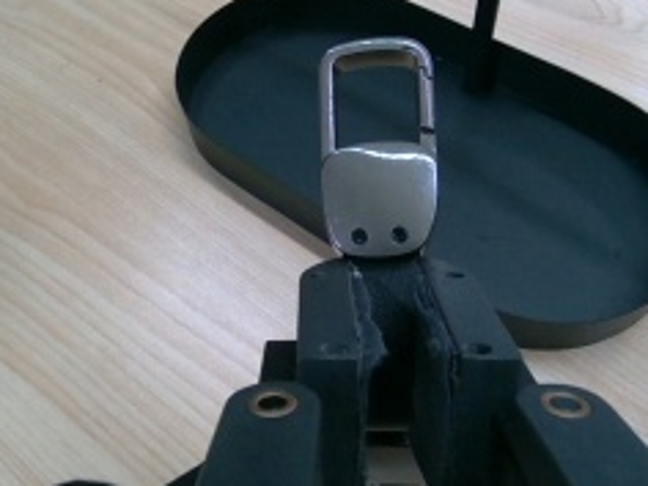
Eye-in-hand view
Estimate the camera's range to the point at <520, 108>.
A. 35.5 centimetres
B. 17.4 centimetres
A. 35.5 centimetres
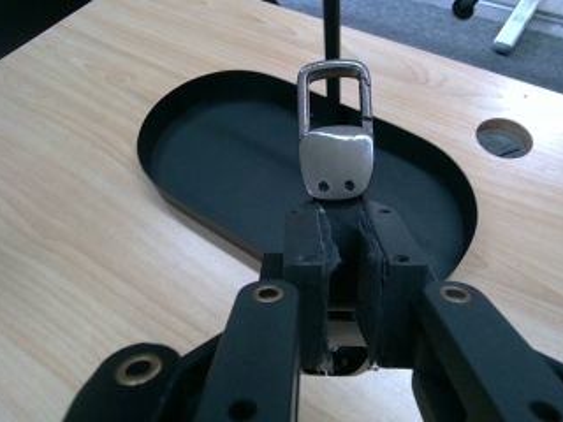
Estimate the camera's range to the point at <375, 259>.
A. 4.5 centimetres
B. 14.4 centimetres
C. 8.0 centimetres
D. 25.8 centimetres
C. 8.0 centimetres
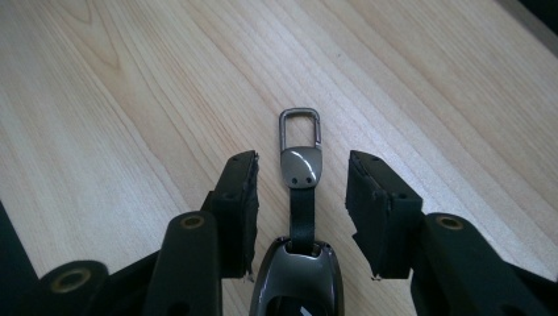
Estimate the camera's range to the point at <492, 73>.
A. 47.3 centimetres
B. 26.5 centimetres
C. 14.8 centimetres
C. 14.8 centimetres
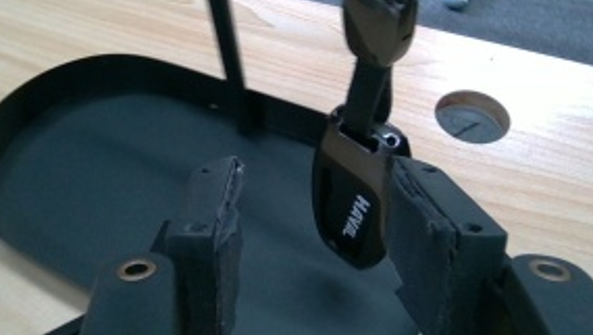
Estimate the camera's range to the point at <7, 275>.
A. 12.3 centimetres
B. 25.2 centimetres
B. 25.2 centimetres
